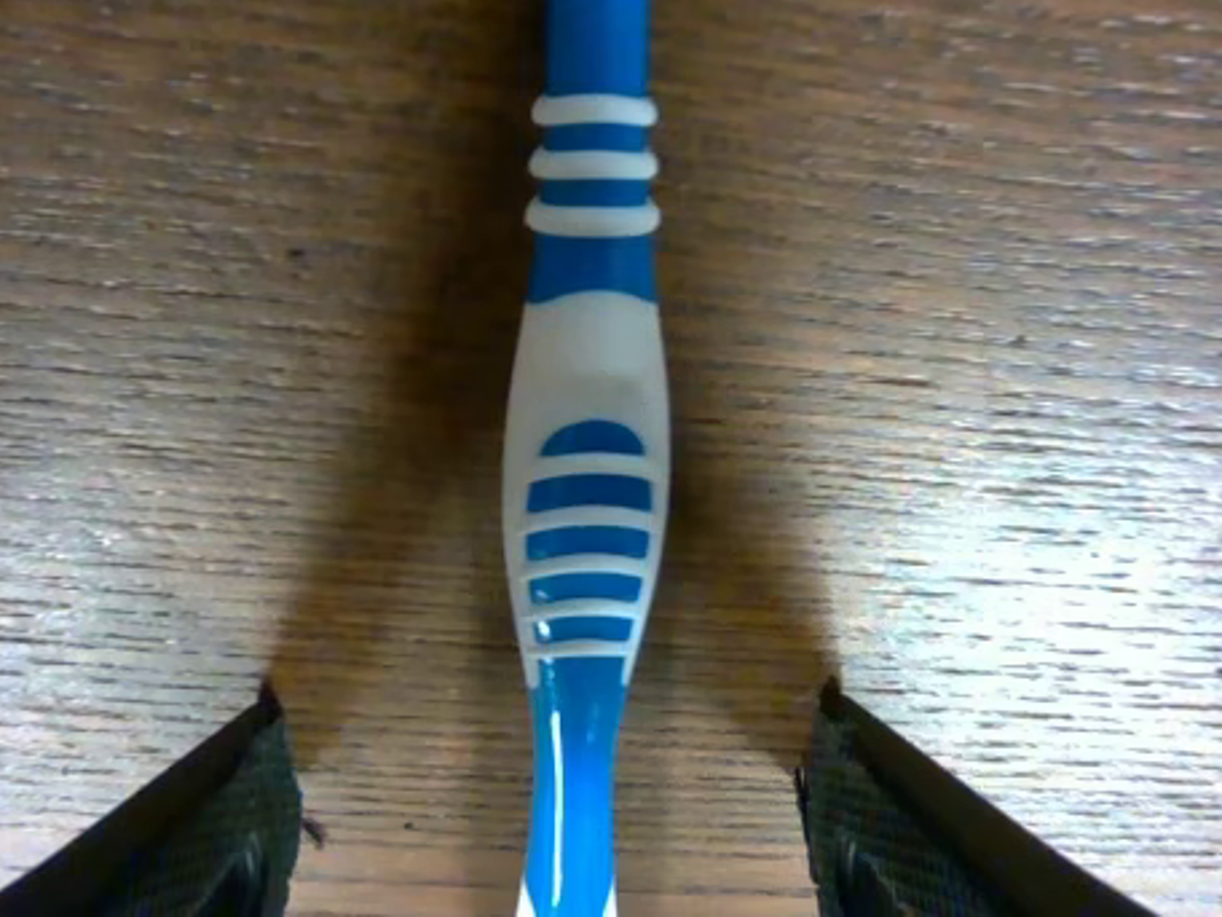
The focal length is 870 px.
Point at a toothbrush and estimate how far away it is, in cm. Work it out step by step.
Position in the image: (588, 403)
Endpoints: (507, 434), (668, 434)
Size in pixels = 668 - 507 = 161 px
Physical size ≈ 1.2 cm
Depth = focal length · physical size / size in pixels = 870 · 1.2 / 161 = 6.5 cm
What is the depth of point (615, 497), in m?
0.07
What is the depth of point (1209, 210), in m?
0.07
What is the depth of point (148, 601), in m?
0.09
